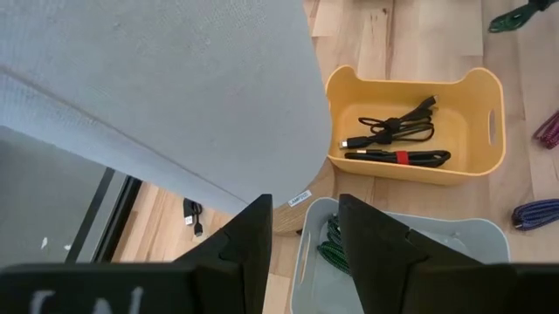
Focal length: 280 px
Is the target, the red strap, left or right of where the fingers are?
right
What's the horizontal offset of the yellow bin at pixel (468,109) from the tool tip in this view?
right by 24.2 centimetres
Forward distance along the tool axis, fingertips to the red strap?
25.5 centimetres
how far in front of the tool tip is the yellow bin, along the approach
28.5 centimetres
